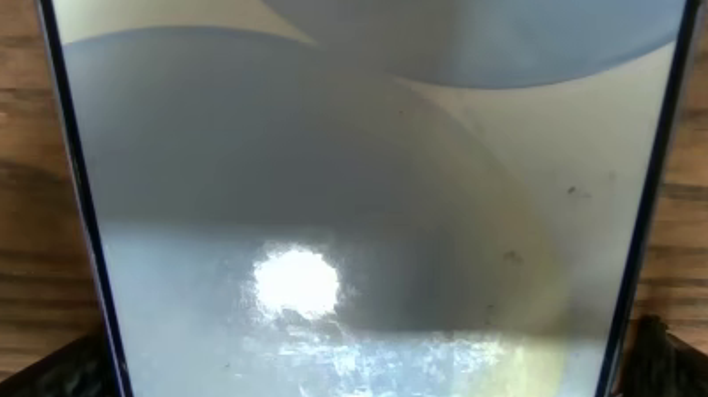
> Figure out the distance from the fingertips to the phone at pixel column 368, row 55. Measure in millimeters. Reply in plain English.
The distance separating the phone at pixel column 368, row 55 from the fingertips is 54mm.
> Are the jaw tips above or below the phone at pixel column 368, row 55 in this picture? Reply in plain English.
The jaw tips appear below the phone at pixel column 368, row 55 in the picture.
